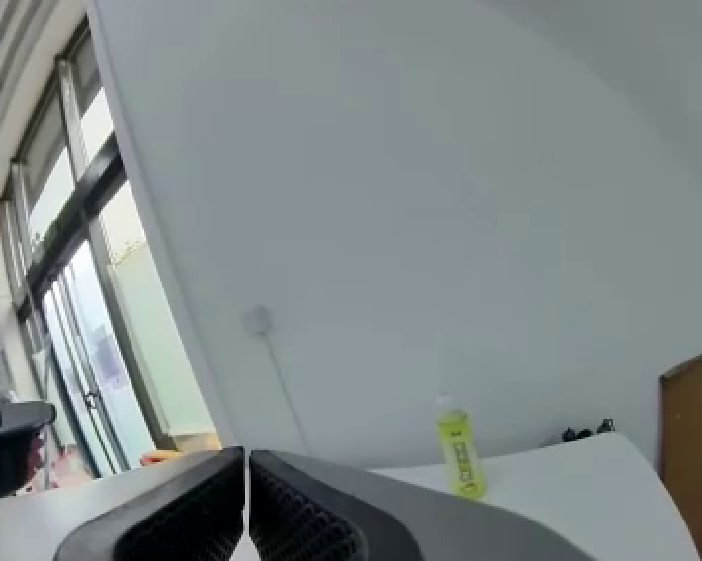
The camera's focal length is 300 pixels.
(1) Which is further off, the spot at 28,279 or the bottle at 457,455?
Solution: spot at 28,279
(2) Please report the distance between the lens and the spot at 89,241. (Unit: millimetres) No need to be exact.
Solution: 1412
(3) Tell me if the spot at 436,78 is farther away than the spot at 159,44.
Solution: Nope
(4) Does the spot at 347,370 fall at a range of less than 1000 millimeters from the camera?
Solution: Yep
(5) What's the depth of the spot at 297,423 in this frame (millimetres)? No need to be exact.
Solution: 864
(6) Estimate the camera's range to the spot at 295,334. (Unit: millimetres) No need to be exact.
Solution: 860
